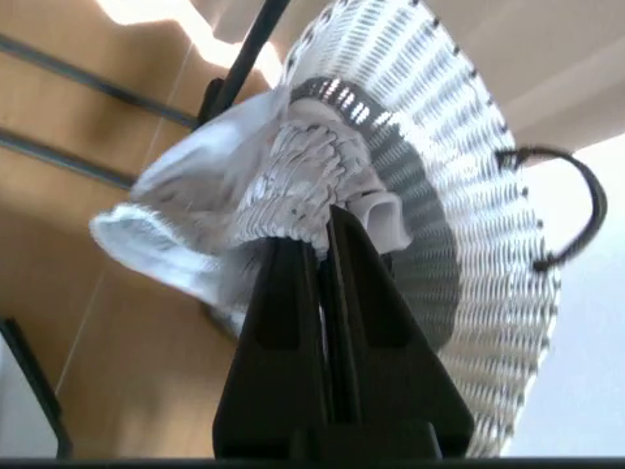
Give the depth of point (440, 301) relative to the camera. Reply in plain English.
It's roughly 640 mm from the lens.

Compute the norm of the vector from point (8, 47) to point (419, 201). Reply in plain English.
I'd say 706 mm.

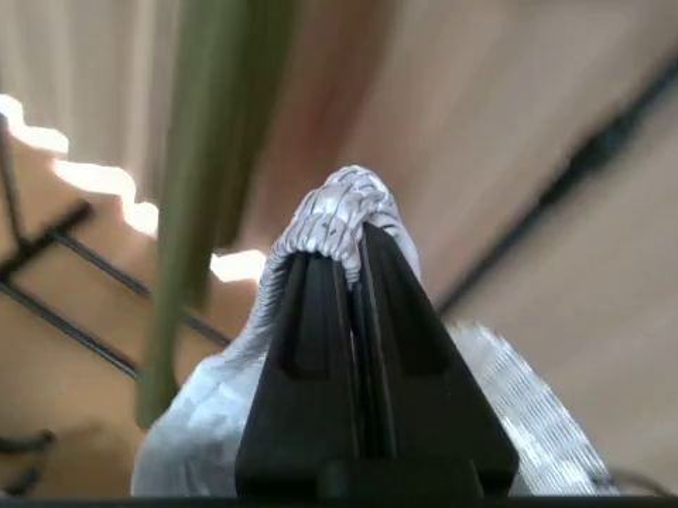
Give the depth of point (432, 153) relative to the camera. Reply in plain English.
It's roughly 689 mm from the lens.

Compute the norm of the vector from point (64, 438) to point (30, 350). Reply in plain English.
I'd say 179 mm.

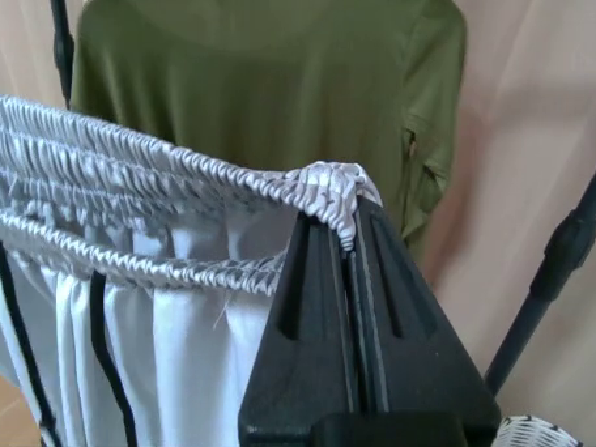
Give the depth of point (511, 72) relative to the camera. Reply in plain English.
It's roughly 533 mm from the lens.

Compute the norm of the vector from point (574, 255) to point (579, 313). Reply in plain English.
I'd say 391 mm.

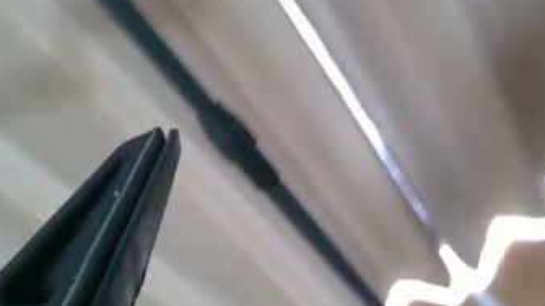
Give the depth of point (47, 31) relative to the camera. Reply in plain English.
It's roughly 579 mm from the lens.

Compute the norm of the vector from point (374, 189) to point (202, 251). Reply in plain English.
I'd say 283 mm.

